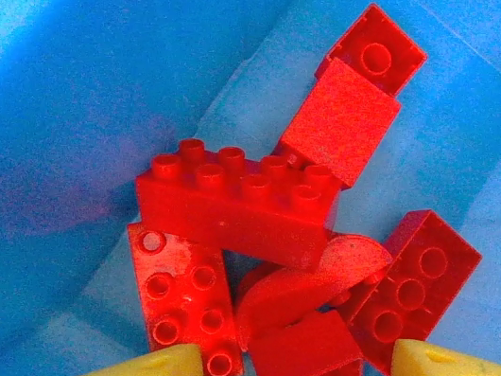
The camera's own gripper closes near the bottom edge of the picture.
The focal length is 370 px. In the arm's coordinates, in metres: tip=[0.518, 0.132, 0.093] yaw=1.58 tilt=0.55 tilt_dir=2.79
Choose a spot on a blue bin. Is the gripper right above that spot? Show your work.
Blue bin: pixel (456, 158)
Where the gripper would land: (280, 335)
Gap right in the picture ≈ 0.094 m
Gap up in the picture ≈ 0.068 m
Picture right, in the arm's axes = (cos(yaw), sin(yaw)) = (cos(1.58), sin(1.58)) = (-0.009, 1.000)
Picture up, in the arm's axes = (-sin(yaw), cos(yaw)) = (-1.000, -0.009)
Move = gap right · picture right + gap up · picture up = 0.094 · (-0.009, 1.000) + 0.068 · (-1.000, -0.009) = (-0.069, 0.093) m
Goal = tip + move = (0.518, 0.132) + (-0.069, 0.093) = (0.449, 0.225) m
Distance to move = √((-0.069)² + 0.093²) = 0.116 m
Lined up (within 0.02 m)? 0.116 ≥ 0.02, so no
